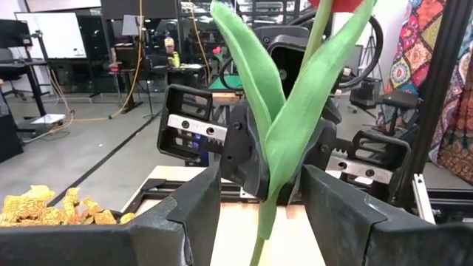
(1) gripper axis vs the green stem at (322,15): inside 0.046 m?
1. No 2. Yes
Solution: 1
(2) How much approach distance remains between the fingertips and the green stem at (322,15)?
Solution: 0.3 in.
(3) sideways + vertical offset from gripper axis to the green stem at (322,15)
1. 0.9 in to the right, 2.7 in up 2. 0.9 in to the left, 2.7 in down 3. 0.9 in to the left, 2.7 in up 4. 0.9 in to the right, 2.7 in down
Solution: 1
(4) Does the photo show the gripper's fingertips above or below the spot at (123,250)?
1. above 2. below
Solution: 1
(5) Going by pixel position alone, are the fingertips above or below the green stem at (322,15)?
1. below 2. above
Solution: 1
